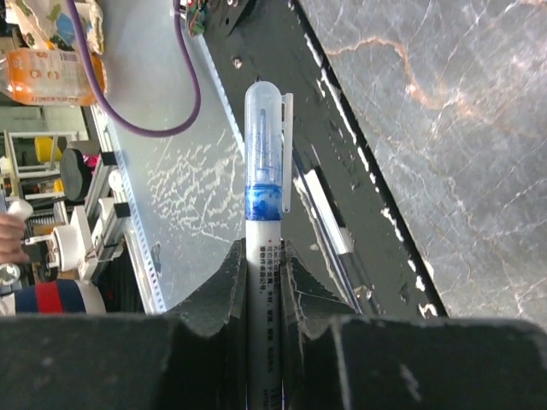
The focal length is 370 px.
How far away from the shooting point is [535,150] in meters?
0.175

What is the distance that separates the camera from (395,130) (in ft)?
0.759

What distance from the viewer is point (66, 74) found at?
625mm

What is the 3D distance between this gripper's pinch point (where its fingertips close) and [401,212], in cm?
12.1

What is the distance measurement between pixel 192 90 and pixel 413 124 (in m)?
0.283

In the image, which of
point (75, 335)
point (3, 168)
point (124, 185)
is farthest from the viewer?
point (3, 168)

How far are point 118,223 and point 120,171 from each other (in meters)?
0.097

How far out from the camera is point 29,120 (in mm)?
4386

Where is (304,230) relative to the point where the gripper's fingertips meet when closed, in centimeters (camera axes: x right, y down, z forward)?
(2.9, 0.4, 15.6)

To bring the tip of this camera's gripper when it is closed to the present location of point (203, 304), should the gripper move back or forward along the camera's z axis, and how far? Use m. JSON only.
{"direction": "back", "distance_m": 0.066}

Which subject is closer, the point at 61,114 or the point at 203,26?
the point at 203,26

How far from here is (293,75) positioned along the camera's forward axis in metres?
0.295

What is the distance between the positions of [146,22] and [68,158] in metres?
2.112

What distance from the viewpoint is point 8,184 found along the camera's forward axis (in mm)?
3895

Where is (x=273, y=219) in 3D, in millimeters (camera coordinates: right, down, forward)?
(0, 4, 117)

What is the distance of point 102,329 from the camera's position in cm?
3.4

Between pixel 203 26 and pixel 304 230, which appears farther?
pixel 203 26

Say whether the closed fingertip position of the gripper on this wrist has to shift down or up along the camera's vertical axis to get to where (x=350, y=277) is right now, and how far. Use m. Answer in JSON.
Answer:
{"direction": "down", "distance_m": 0.037}

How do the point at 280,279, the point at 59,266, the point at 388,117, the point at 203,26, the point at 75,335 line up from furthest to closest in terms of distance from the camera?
the point at 59,266
the point at 203,26
the point at 388,117
the point at 280,279
the point at 75,335

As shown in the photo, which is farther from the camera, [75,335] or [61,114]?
[61,114]

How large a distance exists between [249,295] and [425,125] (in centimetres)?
15.9

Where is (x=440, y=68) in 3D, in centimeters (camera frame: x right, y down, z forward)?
(9.2, -7.5, 20.4)

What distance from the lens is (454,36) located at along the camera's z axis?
0.196 meters

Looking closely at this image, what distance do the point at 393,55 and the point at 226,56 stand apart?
18.4 centimetres

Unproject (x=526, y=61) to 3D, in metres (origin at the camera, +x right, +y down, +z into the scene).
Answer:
(0.119, -0.067, 0.172)

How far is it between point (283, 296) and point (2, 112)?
17.415ft

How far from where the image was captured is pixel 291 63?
11.61 inches
